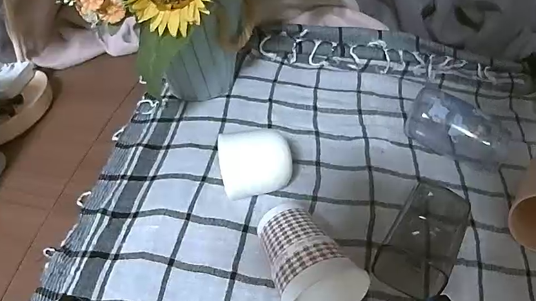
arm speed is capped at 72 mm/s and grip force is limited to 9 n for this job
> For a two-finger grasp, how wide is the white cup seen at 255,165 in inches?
About 2.9 inches.
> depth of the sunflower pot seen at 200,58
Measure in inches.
About 19.1 inches.
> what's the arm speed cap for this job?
the arm speed is capped at 72 mm/s.
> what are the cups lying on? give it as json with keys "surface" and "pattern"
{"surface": "fringed cloth", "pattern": "white with dark checks"}
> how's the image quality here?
a bit soft and grainy
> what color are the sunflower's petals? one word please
yellow
